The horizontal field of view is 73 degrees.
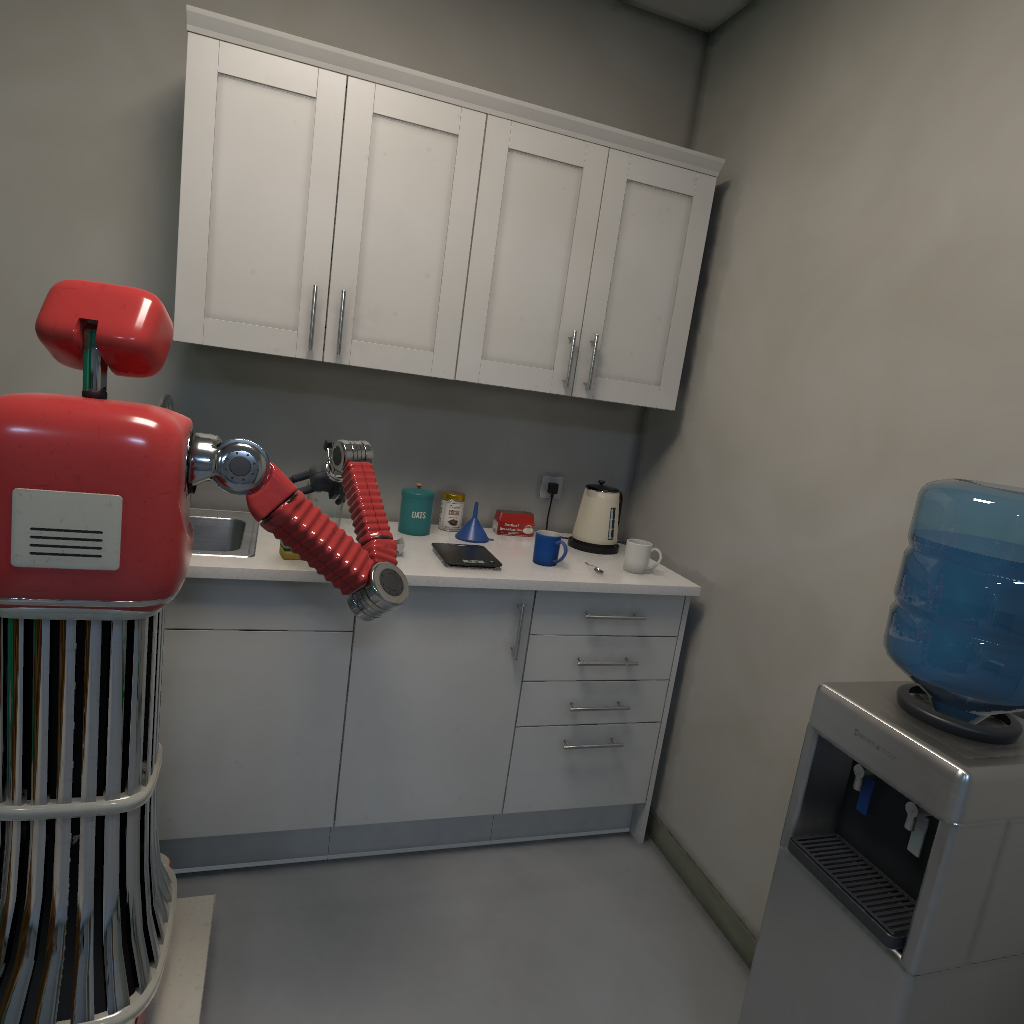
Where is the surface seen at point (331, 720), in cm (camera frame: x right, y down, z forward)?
(-48.8, 56.4, 185.9)

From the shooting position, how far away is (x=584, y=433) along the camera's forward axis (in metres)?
2.54

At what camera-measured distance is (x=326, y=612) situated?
1.79 meters

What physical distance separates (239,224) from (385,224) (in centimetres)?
37.3

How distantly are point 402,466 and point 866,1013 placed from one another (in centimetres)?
184.0

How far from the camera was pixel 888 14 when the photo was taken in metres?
1.64

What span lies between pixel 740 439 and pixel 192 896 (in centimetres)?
197.1

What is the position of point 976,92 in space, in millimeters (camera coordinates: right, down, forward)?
(952, -860, 1409)

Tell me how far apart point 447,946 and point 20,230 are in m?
2.23

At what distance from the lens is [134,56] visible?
1.88m

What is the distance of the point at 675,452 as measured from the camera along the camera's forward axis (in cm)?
237.2

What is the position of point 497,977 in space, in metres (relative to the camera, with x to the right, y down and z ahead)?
(-0.036, 1.150, 1.698)

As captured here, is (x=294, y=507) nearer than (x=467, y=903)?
Yes

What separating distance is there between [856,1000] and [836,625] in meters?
0.77

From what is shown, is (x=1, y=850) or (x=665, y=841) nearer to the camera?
(x=1, y=850)

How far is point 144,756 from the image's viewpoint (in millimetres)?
1251

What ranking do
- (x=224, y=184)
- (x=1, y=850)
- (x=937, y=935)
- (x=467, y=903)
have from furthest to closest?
(x=467, y=903), (x=224, y=184), (x=1, y=850), (x=937, y=935)

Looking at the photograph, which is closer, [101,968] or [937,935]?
[937,935]

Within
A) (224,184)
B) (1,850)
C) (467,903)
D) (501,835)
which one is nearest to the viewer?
(1,850)

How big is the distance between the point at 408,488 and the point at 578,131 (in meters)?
1.17

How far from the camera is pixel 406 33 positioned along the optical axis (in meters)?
2.08

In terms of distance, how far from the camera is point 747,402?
6.648 ft

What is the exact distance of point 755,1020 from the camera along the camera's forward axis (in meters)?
1.35
